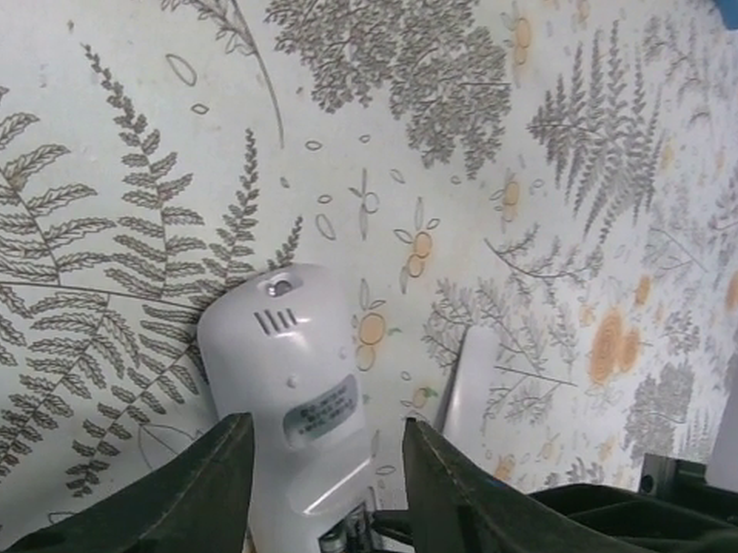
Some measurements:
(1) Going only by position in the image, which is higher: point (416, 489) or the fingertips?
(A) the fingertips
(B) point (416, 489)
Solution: (A)
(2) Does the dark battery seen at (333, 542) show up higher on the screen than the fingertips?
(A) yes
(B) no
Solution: (B)
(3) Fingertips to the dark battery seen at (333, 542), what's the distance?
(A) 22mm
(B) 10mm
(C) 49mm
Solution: (C)
